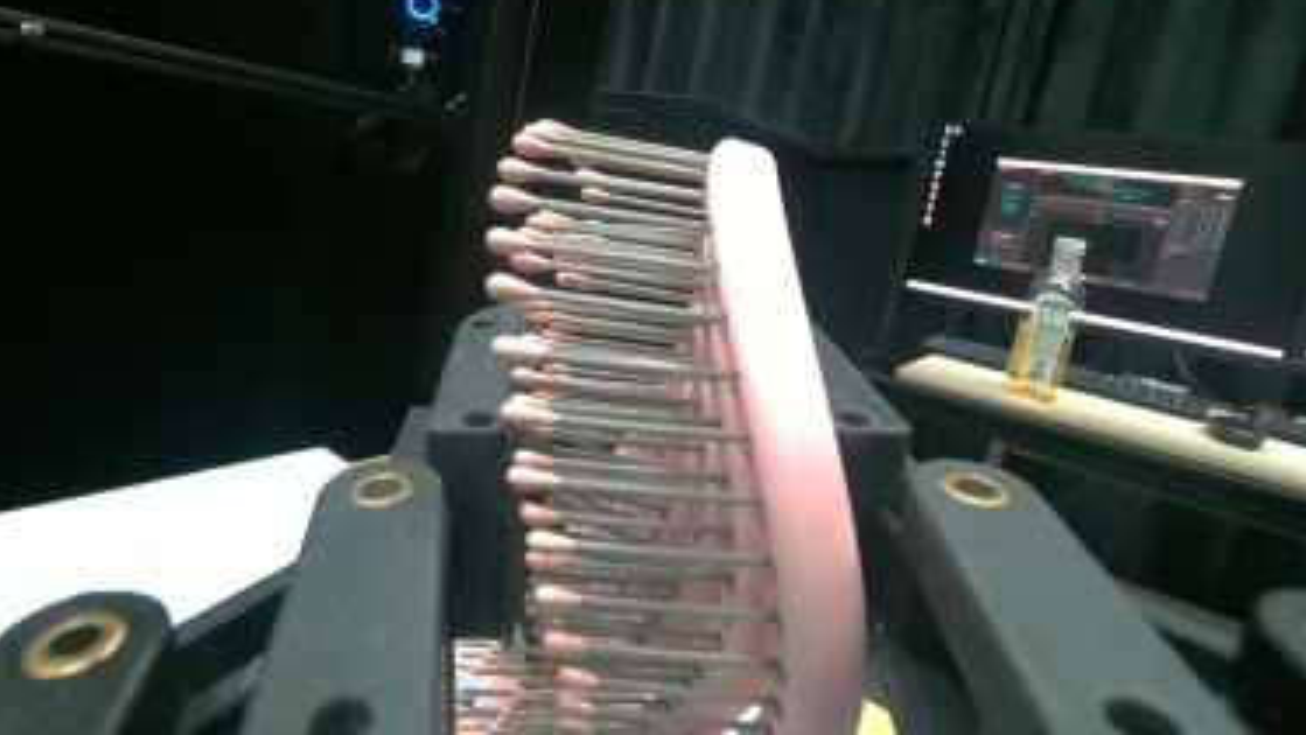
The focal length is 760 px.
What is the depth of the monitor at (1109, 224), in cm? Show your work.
True size ≈ 35.2 cm
Endpoints: (1103, 331), (1115, 136)
Size in pixels = √((1115 - 1103)² + (331 - 136)²) = 195 px
Distance from the camera = focal length × true size / size in pixels = 760 × 35.2 / 195 = 137.2 cm
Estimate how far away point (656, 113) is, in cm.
160.6
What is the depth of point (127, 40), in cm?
106.3
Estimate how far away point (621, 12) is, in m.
2.395
